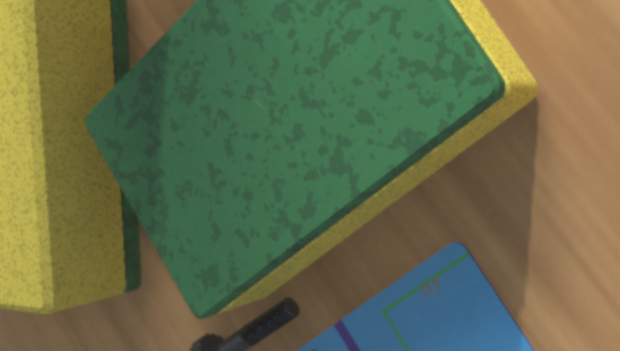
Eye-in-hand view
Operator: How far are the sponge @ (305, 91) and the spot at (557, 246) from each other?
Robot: 6.7 centimeters.
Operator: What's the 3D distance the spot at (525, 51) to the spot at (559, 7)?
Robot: 1.2 centimeters.
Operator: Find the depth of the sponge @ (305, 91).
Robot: 19.7 centimeters.
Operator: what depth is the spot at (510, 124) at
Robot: 20.5 centimeters.
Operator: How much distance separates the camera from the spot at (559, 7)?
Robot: 19.8 centimeters.
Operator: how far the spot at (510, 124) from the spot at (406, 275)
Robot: 4.5 centimeters.
